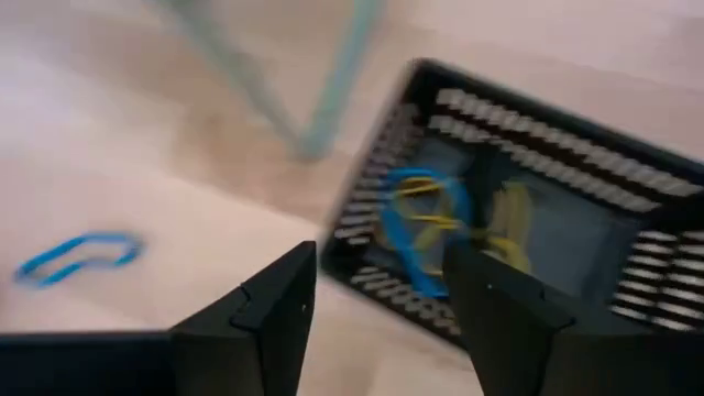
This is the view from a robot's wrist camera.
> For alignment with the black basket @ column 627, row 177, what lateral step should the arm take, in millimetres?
It's 121 mm right.
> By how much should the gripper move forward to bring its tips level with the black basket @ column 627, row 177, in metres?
0.065 m ahead.
